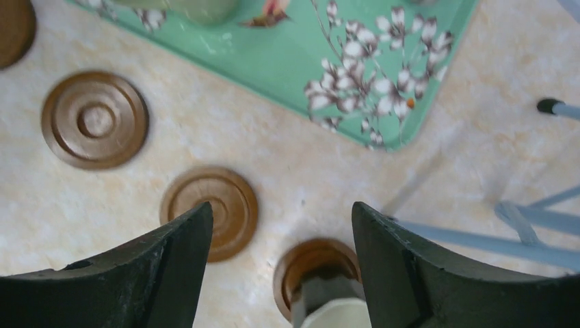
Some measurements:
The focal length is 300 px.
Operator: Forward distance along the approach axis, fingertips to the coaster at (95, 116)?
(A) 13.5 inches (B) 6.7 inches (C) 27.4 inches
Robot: B
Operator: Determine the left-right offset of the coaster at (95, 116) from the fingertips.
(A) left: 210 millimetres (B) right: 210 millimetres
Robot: A
